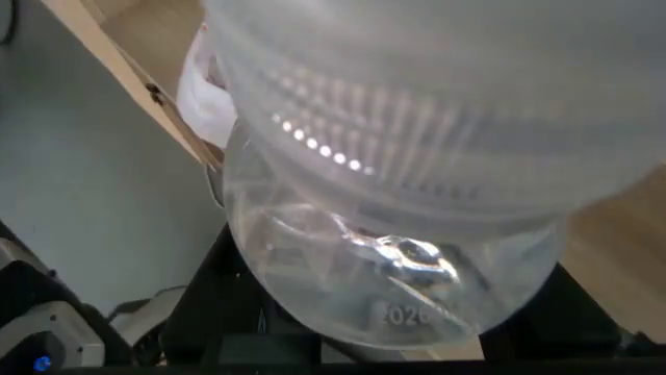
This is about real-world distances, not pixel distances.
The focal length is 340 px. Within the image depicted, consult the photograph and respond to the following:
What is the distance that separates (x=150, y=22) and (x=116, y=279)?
910 mm

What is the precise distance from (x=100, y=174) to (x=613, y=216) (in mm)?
1583

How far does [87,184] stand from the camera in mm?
1316

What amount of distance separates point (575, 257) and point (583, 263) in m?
0.012

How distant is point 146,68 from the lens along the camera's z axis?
64.4cm

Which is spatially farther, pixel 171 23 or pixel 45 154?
pixel 45 154

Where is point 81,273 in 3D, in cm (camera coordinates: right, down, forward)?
(-89.8, 31.7, 119.3)

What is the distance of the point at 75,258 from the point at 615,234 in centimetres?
154.8

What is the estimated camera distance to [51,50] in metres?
1.580

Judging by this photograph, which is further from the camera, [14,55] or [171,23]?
[14,55]

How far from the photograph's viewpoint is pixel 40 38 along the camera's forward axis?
1.614 m

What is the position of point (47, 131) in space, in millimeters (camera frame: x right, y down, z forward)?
(-1212, -223, 1417)

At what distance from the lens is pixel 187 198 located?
1.272 m

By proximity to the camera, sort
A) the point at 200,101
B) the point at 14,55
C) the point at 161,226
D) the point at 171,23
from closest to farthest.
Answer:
the point at 200,101 → the point at 171,23 → the point at 161,226 → the point at 14,55

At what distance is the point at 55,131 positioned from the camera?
1.415 metres

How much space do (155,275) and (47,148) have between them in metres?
0.761

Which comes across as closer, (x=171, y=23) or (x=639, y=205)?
(x=639, y=205)

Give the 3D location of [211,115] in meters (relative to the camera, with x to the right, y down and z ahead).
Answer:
(-0.178, -0.102, 0.495)

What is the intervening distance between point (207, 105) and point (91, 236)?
108.8 centimetres

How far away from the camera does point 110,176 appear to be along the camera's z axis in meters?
1.323

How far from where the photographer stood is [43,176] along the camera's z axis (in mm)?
1340

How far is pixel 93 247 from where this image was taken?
122.4 centimetres

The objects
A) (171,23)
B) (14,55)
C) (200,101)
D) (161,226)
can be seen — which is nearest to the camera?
(200,101)
